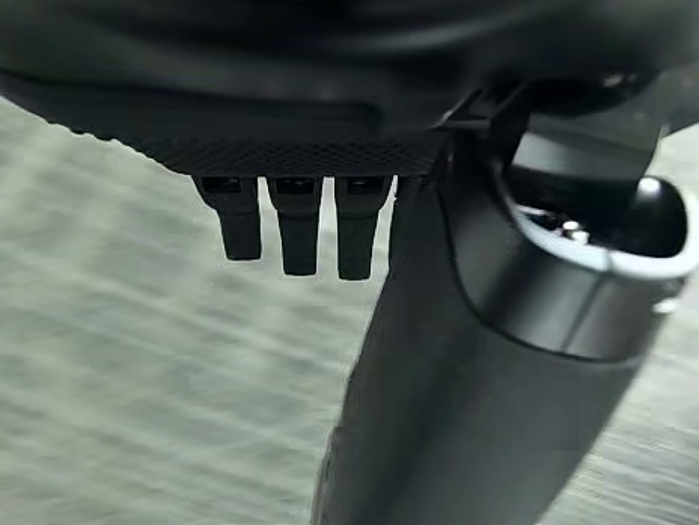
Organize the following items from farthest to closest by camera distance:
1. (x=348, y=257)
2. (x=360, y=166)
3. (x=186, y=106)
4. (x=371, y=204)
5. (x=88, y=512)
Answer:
(x=88, y=512), (x=348, y=257), (x=371, y=204), (x=360, y=166), (x=186, y=106)

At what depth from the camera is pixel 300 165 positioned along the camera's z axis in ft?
0.290

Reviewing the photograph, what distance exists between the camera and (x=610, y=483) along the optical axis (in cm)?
69.8

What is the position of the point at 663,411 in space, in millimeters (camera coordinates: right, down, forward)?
(498, 235, 745)

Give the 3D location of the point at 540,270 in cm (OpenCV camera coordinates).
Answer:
(2.6, 0.1, 6.2)

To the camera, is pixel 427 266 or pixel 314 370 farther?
pixel 314 370

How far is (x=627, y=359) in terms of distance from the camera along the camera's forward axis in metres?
0.067

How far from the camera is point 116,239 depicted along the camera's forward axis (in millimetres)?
655

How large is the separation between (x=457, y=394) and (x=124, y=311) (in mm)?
654

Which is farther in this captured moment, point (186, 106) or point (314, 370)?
point (314, 370)

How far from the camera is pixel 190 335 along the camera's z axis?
63.9 cm

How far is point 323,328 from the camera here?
0.674 metres

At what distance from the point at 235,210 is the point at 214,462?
1.852ft

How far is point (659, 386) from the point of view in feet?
2.480

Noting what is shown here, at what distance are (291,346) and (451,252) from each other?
2.013 ft

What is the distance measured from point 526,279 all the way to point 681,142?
3.530 feet

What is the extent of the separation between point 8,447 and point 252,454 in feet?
1.000

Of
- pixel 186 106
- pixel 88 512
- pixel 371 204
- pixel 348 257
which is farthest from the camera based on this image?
pixel 88 512

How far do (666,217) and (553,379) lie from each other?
2.8 centimetres

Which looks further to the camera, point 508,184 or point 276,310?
point 276,310

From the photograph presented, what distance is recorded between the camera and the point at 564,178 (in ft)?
0.206

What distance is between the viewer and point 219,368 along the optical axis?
2.084ft

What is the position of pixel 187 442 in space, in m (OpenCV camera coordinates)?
(-0.216, 0.239, 0.604)
